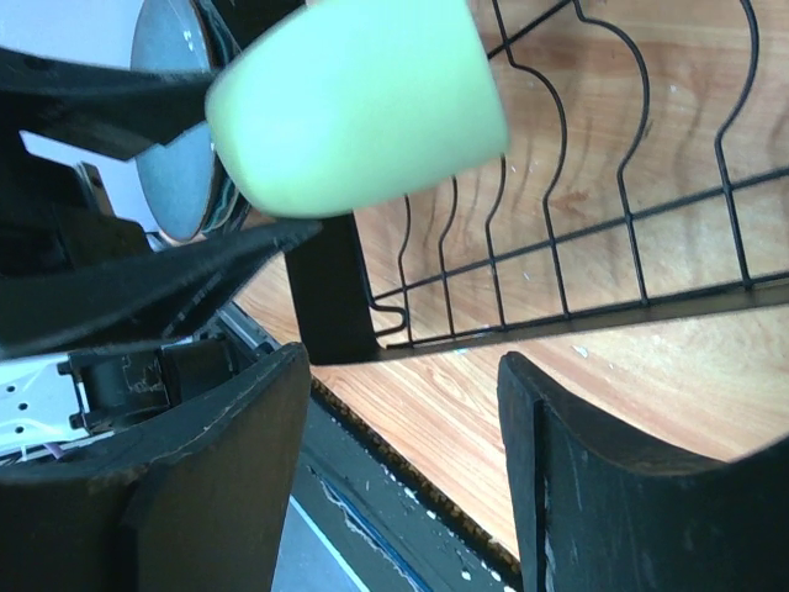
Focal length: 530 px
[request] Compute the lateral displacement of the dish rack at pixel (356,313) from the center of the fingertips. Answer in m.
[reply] 0.034 metres left
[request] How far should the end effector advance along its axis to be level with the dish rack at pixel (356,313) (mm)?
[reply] about 114 millimetres
